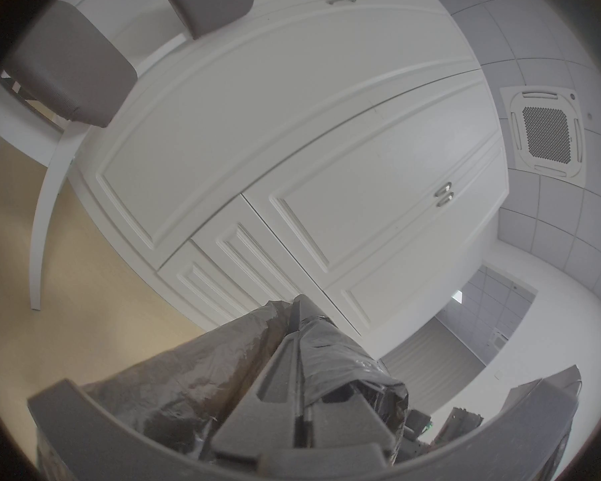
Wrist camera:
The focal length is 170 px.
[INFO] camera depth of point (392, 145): 17.5 in.
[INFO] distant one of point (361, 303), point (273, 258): Point (361, 303).
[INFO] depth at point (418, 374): 152.0 in.
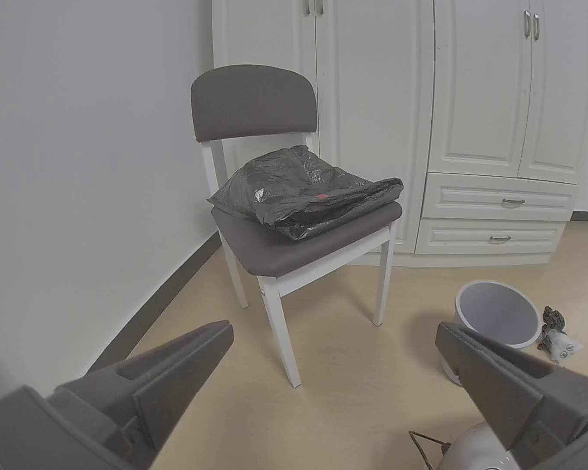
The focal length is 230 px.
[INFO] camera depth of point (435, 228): 31.4 in.
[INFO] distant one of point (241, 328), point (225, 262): Point (225, 262).
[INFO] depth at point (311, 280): 16.8 in.
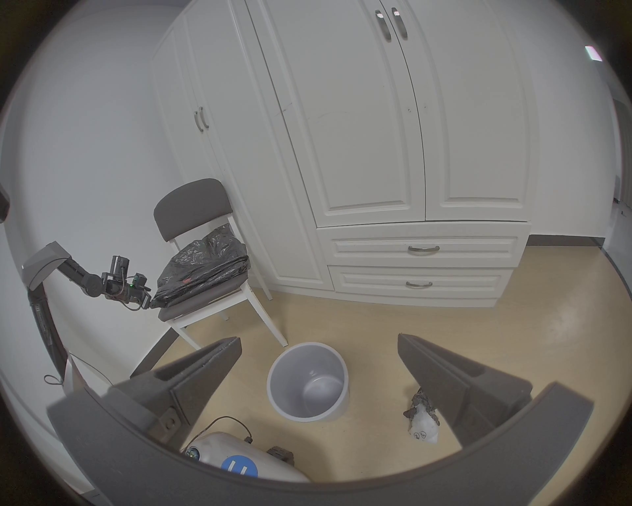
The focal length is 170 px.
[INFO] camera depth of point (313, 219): 26.1 in.
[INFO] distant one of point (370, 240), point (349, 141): Point (370, 240).
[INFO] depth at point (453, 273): 21.5 in.
